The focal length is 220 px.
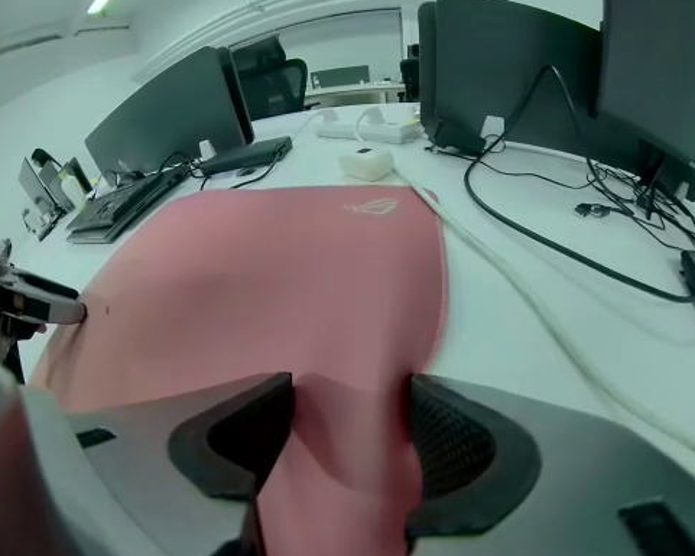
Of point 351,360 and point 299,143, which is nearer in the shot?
point 351,360

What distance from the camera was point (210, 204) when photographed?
27.3 centimetres

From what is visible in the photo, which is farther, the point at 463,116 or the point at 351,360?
the point at 463,116

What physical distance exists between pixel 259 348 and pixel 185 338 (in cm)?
6.5

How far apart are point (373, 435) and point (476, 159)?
0.350 m

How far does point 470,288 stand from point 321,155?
0.333 meters

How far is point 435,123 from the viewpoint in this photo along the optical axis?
26.0cm

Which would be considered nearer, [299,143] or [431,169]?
[431,169]

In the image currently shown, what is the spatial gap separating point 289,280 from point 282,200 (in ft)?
0.436

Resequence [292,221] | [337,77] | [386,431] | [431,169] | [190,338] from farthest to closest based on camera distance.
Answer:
[337,77], [431,169], [292,221], [190,338], [386,431]

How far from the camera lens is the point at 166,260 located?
0.205 metres

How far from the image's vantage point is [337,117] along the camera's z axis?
422 mm

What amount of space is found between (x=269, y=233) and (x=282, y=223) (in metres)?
0.018

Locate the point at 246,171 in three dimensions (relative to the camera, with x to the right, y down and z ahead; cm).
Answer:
(-18.6, -19.3, 35.2)

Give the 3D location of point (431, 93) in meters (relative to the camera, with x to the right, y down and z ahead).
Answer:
(0.142, -0.316, 0.287)

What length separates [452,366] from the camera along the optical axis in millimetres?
108

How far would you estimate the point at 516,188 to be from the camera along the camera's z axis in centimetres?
21.5

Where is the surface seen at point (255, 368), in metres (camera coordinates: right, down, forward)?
(-0.058, 0.058, 0.128)

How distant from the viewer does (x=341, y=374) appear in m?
0.111

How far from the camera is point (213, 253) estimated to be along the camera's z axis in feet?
0.650

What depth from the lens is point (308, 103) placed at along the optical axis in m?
2.159

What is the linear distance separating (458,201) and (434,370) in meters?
0.179

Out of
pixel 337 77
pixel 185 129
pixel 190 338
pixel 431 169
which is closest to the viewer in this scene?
pixel 190 338
